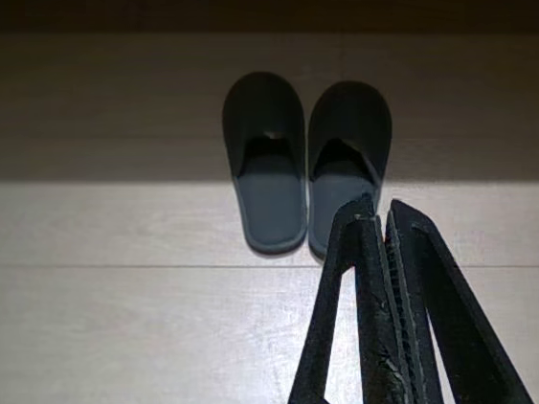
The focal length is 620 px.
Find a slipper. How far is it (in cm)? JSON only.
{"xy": [260, 115], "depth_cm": 81.4}
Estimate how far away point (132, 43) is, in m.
0.924
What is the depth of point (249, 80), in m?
0.864
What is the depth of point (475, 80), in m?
0.904
